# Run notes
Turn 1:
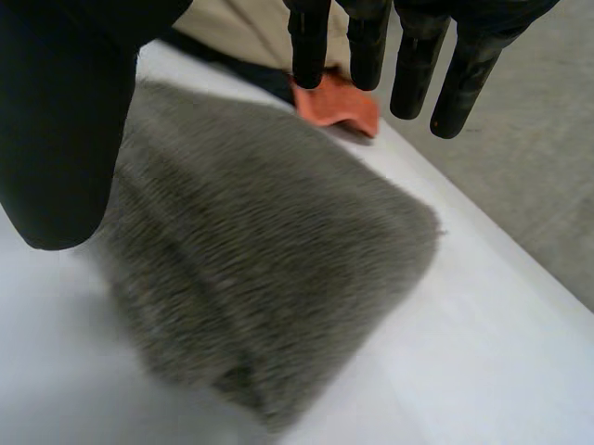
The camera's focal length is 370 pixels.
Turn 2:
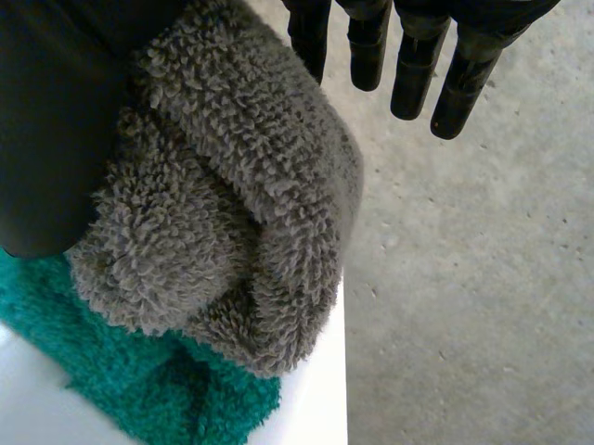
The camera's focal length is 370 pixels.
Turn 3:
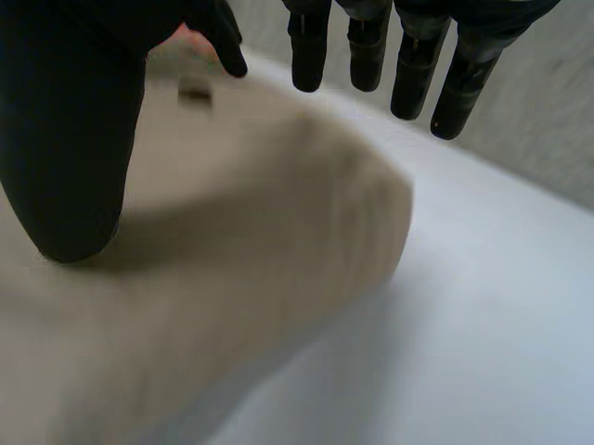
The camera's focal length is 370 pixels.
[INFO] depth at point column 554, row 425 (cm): 18.0
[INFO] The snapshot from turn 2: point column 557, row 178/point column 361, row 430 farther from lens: point column 361, row 430
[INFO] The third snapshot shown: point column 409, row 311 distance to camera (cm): 22.2
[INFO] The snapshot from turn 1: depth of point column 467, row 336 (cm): 27.3
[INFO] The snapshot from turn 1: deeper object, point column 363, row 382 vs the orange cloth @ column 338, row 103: orange cloth @ column 338, row 103
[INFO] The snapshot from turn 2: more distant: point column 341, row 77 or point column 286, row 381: point column 341, row 77
